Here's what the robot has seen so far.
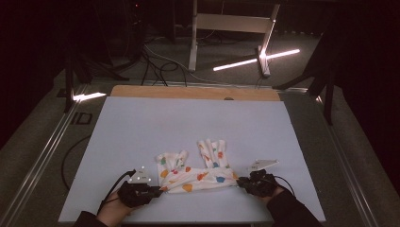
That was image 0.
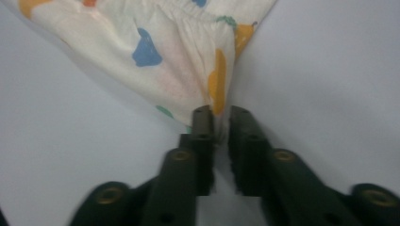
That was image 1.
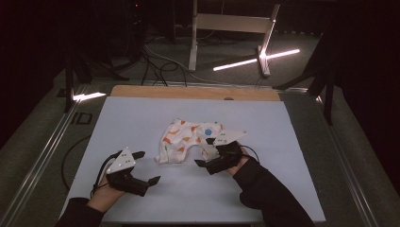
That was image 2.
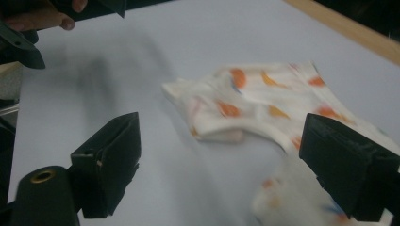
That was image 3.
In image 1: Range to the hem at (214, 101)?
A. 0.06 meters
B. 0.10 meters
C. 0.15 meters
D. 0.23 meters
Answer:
B
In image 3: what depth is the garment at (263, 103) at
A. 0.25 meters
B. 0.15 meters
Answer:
A
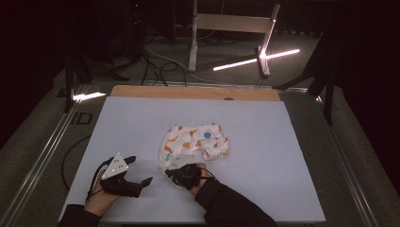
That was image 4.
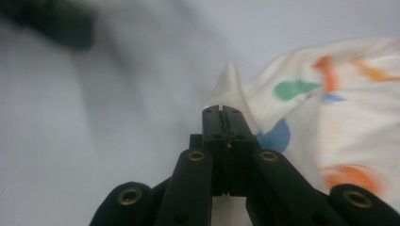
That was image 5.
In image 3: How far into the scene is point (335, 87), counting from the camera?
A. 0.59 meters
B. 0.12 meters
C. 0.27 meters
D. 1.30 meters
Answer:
C
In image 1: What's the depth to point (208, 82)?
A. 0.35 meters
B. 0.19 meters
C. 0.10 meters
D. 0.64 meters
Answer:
C
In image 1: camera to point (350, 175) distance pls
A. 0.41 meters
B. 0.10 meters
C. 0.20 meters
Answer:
B
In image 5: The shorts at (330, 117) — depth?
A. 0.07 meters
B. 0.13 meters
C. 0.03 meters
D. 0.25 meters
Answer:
B
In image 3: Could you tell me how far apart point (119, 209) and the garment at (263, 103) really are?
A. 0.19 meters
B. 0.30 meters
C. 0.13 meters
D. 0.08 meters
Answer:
A
